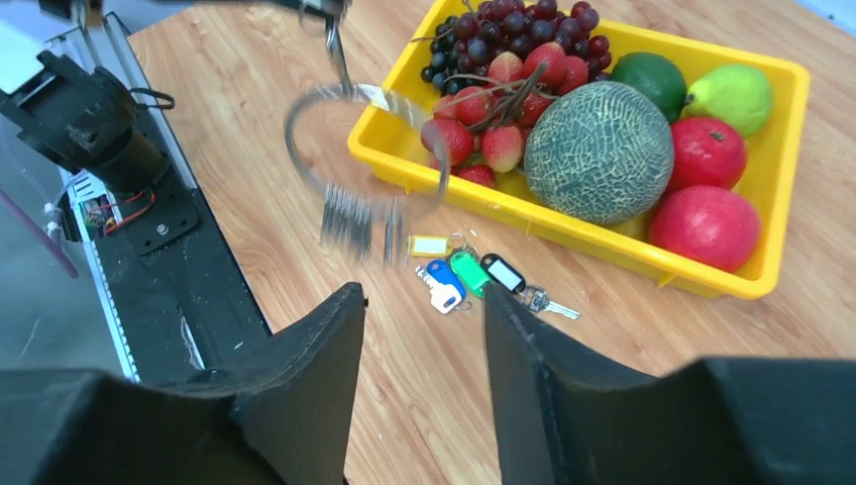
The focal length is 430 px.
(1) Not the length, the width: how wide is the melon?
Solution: Approximately 11.1 centimetres.
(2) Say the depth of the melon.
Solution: Estimated at 32.0 centimetres.
